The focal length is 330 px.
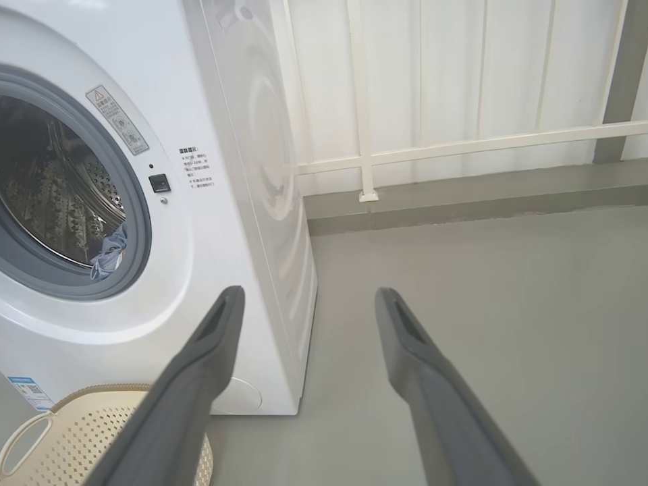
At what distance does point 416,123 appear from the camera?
101.9 centimetres

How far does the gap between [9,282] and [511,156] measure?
1.344 meters

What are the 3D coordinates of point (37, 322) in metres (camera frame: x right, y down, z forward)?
(-0.476, 0.134, 0.498)

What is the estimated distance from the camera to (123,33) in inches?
11.30

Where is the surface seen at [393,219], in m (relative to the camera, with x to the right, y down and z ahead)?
(0.215, -0.073, 1.072)

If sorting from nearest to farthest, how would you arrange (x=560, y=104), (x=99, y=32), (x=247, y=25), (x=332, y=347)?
1. (x=99, y=32)
2. (x=247, y=25)
3. (x=332, y=347)
4. (x=560, y=104)

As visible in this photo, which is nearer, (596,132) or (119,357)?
(119,357)

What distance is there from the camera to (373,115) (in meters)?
0.984

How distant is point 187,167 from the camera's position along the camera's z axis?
1.140 feet

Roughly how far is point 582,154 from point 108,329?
1421mm

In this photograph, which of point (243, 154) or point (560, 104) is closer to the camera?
point (243, 154)

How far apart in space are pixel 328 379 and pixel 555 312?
0.475 metres

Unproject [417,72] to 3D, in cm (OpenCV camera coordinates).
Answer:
(25.4, -47.1, 92.8)

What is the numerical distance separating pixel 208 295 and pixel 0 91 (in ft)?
1.098

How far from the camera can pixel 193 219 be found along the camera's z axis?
37.8cm

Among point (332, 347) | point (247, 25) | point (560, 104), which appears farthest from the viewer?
point (560, 104)

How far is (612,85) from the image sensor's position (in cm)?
100.4

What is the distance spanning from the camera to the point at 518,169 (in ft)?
3.835

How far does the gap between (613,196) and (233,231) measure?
3.699 ft

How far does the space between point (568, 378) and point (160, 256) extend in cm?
66.8

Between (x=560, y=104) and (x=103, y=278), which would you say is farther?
(x=560, y=104)

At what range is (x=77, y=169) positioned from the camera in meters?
0.656

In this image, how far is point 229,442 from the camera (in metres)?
0.545
